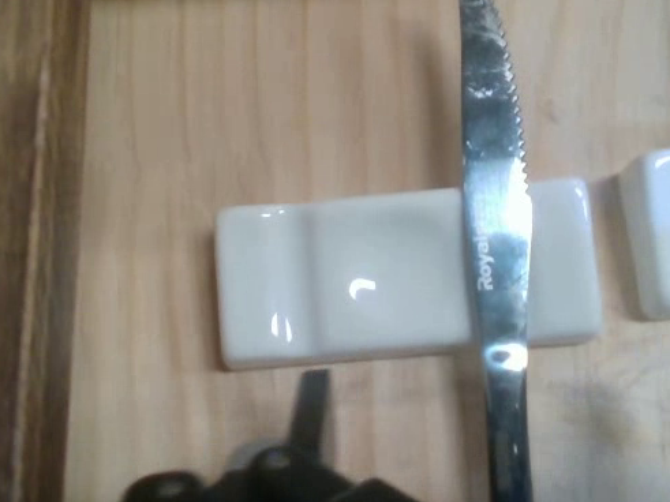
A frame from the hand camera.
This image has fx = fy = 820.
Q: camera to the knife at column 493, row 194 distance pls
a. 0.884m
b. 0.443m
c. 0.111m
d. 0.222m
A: d.
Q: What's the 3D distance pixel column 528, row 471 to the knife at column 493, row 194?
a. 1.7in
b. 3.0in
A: b.
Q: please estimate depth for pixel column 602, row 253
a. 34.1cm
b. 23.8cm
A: b.
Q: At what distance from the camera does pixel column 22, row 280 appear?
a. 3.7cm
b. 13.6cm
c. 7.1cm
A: b.
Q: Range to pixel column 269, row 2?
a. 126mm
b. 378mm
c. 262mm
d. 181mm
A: c.
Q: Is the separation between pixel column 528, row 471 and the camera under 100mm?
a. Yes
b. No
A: b.
